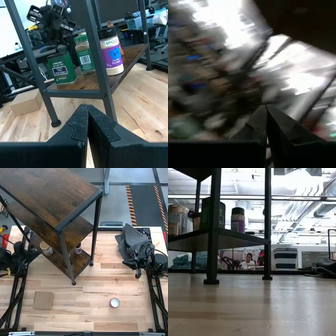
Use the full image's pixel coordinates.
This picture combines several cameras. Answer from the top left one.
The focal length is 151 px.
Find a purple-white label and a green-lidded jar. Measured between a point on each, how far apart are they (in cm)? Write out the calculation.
Purple-white label: pixel (112, 55), depth: about 35.2 cm
Green-lidded jar: pixel (84, 54), depth: about 42.2 cm
Difference in the image plane: about 6.3 cm
Depth difference = 42.2 - 35.2 = 7.0 cm
Distance = sqrt(difference in the image plane^2 + depth difference^2) = sqrt(6.3^2 + 7.0^2) = 9.4 cm
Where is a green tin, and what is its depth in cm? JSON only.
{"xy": [61, 67], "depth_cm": 41.7}
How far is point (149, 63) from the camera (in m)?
0.627
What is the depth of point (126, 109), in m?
0.422
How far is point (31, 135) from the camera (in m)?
0.435
